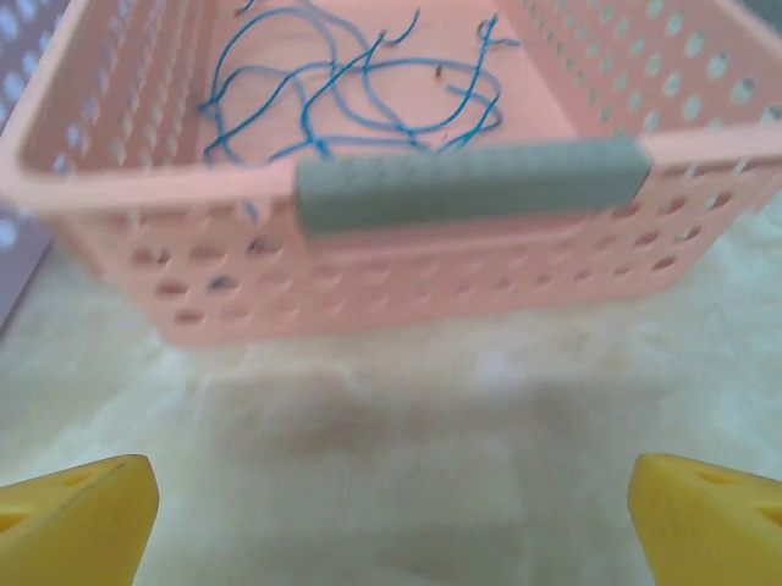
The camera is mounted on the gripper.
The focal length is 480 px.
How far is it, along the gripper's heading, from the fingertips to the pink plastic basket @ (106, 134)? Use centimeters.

about 8 cm

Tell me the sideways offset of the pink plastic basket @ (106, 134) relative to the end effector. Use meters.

left by 0.09 m

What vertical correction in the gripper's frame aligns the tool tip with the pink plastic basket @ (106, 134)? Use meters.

up by 0.05 m

